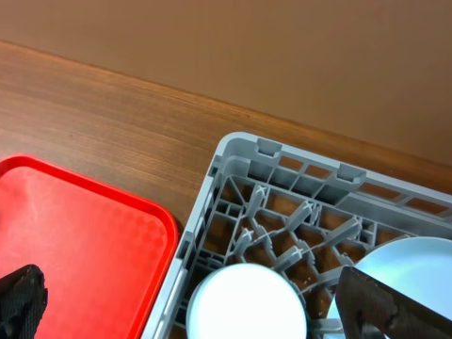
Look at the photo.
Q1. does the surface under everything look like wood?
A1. yes, brown wood

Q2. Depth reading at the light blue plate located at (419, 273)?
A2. 0.28 m.

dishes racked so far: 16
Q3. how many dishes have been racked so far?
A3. 16 dishes have been racked so far.

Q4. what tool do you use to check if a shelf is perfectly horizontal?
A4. a spirit level

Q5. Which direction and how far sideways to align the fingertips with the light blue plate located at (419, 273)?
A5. Right 0.21 m.

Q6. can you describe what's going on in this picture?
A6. a grey plastic rack sits on a brown wooden surface, holding a round white item and a pale blue dish. to the left there's a red tray with a raised rim. dark gripper fingers poke in at the bottom corners.

